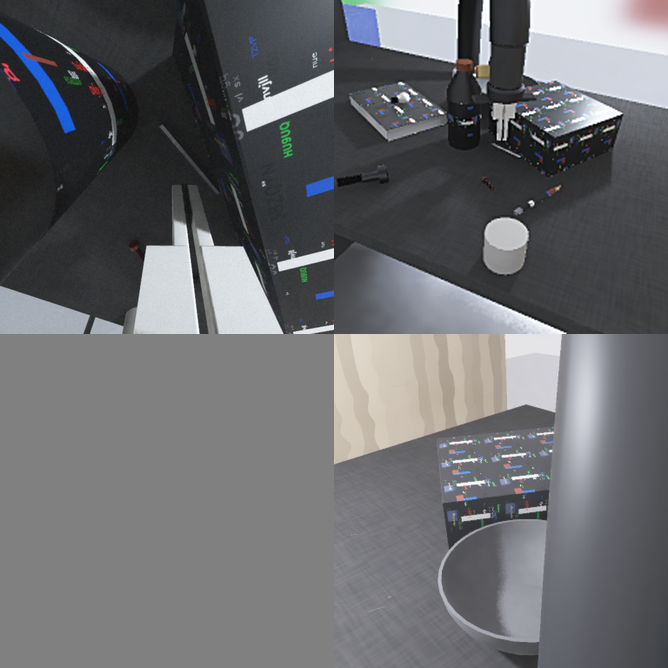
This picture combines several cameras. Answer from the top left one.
I want to know how far the bolt is from the camera. In meters, please.

About 0.167 meters

To line the hand up with the bolt, how far left or right, and how far up or down? In meters, please.

Left: 0.046 meters, then down: 0.087 meters

